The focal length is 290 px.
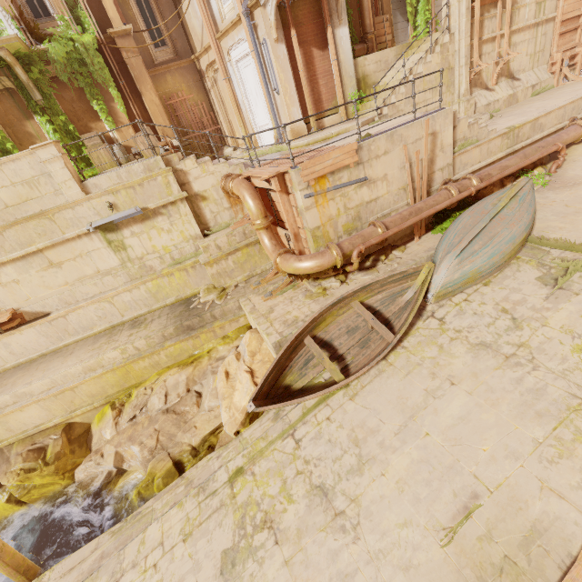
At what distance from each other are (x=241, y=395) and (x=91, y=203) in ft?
24.0

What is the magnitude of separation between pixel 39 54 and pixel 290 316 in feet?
45.0

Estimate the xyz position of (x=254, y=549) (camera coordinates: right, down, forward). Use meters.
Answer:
(-0.66, 4.61, 5.18)

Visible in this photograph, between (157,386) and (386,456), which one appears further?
(157,386)

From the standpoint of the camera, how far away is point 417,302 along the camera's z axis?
684 centimetres

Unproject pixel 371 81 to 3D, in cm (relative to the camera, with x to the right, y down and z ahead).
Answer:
(353, -921, 1278)

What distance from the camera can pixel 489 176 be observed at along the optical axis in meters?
9.12

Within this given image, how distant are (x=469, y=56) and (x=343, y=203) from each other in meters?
9.39

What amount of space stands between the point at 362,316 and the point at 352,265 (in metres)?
1.45

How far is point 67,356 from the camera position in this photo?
9.57 metres

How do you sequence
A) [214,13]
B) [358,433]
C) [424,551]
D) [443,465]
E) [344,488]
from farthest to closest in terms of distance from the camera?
[214,13] → [358,433] → [344,488] → [443,465] → [424,551]

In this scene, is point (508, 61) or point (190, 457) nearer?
point (190, 457)

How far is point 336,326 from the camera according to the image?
7699 millimetres

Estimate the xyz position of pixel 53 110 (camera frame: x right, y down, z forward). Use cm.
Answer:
(-947, -719, 1159)

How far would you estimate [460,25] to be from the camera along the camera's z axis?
10883mm

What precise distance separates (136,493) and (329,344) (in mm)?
6494

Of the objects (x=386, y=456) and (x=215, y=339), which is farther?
(x=215, y=339)

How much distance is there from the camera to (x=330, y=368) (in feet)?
22.6

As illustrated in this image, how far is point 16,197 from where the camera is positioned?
8.40 m

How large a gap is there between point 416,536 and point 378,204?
7.52 metres

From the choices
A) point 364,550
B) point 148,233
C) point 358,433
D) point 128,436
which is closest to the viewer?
point 364,550

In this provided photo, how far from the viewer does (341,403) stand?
654 centimetres

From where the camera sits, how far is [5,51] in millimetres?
9633
